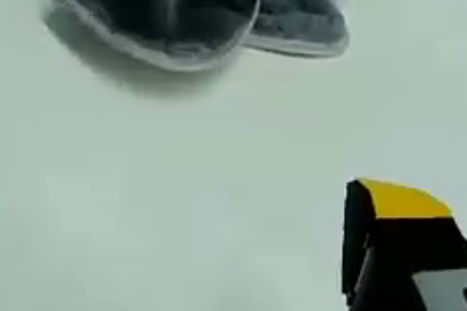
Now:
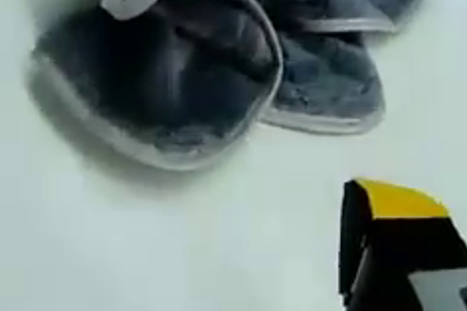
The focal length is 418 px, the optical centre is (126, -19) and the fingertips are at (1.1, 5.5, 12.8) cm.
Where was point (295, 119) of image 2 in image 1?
[272, 43]
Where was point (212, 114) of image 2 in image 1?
[204, 34]
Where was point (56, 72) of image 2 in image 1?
[74, 3]
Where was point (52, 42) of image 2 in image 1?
out of view
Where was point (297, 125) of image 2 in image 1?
[274, 48]
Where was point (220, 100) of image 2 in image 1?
[210, 23]
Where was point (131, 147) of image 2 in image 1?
[144, 54]
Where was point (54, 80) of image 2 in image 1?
[73, 9]
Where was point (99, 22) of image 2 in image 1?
out of view
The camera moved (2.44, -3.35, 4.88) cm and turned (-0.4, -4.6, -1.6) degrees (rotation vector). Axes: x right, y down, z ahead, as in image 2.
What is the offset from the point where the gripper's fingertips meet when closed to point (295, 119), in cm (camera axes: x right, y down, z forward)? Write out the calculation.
In image 1: (272, 43)
Lens distortion: too large to triangulate
Depth ≈ 20.4 cm
Right of the camera ≈ 9.1 cm
Down from the camera ≈ 7.5 cm
Offset = (right, down, depth) − fingertips = (9.1, 7.5, 20.4) − (1.1, 5.5, 12.8) = (8.0, 2.0, 7.6) cm
Between the fingers? no
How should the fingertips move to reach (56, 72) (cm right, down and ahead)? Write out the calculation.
In image 1: (74, 3)
Lens distortion: small
With the camera's turn undone = (74, 3) rotated by (0.4, 4.6, 1.6) degrees = (107, -1)
Parallax in y = -1 − 72 = -73 px
Pixels from centre = -1 − (-19) = 18 px
Depth = (focal length × move down − pixels from centre × move ahead) / parallax = (418 × (-3.35) − 18 × 4.88) / (-73) = (-1400.3 − 87.84) / (-73) = -1488.14 / (-73) = 20.4 cm
Right of the camera ≈ -3.5 cm
Down from the camera ≈ 4.6 cm
Offset = (right, down, depth) − fingertips = (-3.5, 4.6, 20.4) − (1.1, 5.5, 12.8) = (-4.6, -0.9, 7.6) cm
Between the fingers? no
